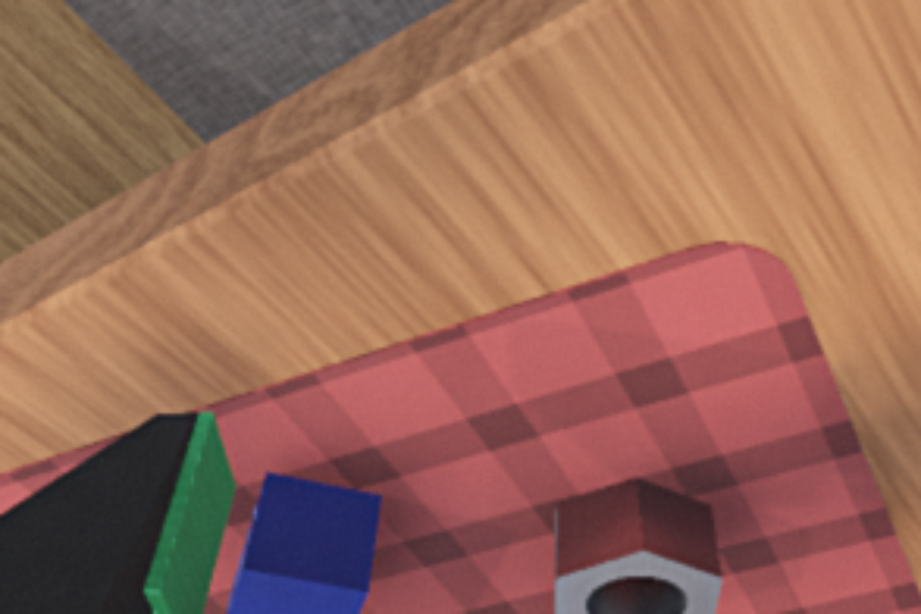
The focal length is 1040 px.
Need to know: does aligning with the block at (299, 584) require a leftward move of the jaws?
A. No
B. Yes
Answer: B
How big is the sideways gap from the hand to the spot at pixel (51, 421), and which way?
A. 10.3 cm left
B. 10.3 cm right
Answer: A
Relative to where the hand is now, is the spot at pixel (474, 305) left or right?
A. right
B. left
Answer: B
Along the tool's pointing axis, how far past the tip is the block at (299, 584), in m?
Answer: 0.013 m
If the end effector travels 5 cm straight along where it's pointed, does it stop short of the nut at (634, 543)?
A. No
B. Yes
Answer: A
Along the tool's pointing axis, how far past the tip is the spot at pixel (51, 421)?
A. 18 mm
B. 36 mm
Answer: B
